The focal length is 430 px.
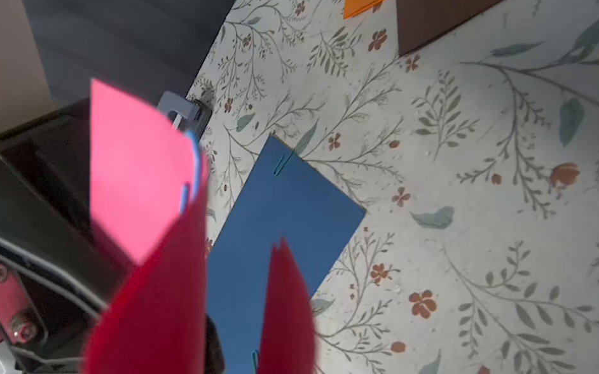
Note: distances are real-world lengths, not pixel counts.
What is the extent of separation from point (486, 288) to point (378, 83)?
0.166 m

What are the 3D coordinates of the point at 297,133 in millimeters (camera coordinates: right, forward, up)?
(-6, 405, 45)

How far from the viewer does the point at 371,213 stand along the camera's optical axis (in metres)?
0.318

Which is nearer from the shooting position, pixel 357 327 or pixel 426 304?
pixel 426 304

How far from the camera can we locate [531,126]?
10.29 inches

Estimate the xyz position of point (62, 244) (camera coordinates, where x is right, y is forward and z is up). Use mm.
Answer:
(-53, 86, -12)

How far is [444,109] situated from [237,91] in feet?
0.890

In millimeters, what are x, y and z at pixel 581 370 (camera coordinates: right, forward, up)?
(120, 211, -77)

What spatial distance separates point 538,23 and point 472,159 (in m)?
0.075

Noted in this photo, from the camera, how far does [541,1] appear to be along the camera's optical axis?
281 millimetres

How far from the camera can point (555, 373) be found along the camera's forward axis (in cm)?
21.6

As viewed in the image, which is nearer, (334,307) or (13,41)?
(13,41)

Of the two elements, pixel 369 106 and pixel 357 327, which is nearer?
pixel 357 327

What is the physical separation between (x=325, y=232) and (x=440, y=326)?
11.1 cm

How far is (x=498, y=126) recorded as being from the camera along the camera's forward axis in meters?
0.275

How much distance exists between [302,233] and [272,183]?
0.068 meters

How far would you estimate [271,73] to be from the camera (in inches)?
18.45

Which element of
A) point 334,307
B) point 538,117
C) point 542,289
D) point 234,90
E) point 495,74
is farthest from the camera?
point 234,90

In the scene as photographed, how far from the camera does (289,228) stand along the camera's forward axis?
374mm

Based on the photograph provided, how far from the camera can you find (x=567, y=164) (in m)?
0.243

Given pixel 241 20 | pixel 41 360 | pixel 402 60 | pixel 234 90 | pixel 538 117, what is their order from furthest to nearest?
pixel 241 20 > pixel 234 90 > pixel 402 60 > pixel 538 117 > pixel 41 360

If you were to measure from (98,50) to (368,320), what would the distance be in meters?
0.515

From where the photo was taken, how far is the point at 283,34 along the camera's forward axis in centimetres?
47.2
